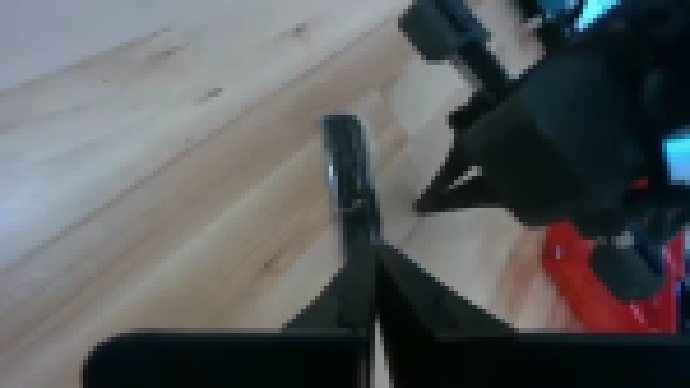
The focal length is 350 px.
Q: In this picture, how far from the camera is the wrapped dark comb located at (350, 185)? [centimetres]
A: The wrapped dark comb located at (350, 185) is at a depth of 21.9 cm.
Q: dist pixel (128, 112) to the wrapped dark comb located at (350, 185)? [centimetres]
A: The 3D distance between pixel (128, 112) and the wrapped dark comb located at (350, 185) comes to 12.3 cm.
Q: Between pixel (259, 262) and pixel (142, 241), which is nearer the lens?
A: Checking pixel (142, 241) against pixel (259, 262), the one with less depth is pixel (142, 241).
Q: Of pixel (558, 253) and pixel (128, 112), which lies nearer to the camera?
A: Measured from the camera, the closer of pixel (558, 253) and pixel (128, 112) is pixel (128, 112).
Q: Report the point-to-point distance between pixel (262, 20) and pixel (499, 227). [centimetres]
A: The distance separating pixel (262, 20) and pixel (499, 227) is roughly 24.4 cm.
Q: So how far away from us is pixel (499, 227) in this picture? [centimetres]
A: The estimated depth of pixel (499, 227) from the camera is 30.2 cm.
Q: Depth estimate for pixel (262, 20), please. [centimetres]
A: In this image, the depth of pixel (262, 20) is roughly 20.6 cm.
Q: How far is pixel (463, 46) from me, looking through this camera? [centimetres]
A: The estimated depth of pixel (463, 46) from the camera is 17.9 cm.
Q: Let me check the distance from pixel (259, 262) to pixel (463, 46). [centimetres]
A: From pixel (259, 262) to pixel (463, 46) it is 15.2 cm.
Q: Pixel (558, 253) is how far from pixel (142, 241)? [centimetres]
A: distance from pixel (142, 241) to pixel (558, 253) is roughly 32.9 cm
